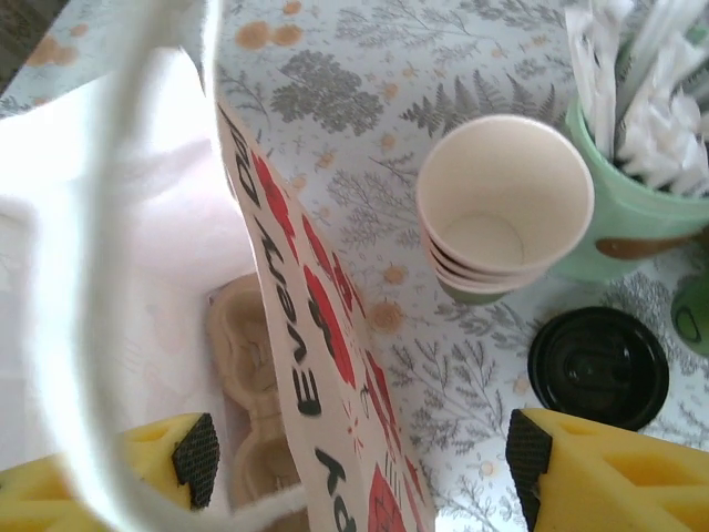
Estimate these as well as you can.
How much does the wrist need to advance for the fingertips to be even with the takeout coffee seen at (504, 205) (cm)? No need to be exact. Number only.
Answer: 22
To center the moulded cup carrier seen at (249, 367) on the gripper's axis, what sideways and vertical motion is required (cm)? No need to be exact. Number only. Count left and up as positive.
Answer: (8, -13)
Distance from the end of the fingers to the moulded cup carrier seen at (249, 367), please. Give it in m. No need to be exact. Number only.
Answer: 0.24
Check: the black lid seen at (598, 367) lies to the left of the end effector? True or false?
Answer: false
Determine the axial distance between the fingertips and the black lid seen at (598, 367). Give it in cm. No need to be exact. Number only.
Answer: 18
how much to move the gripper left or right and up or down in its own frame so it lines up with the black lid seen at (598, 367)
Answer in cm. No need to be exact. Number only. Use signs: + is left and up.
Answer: (-18, -13)
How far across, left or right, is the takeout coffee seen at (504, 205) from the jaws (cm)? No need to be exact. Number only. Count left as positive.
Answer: -10
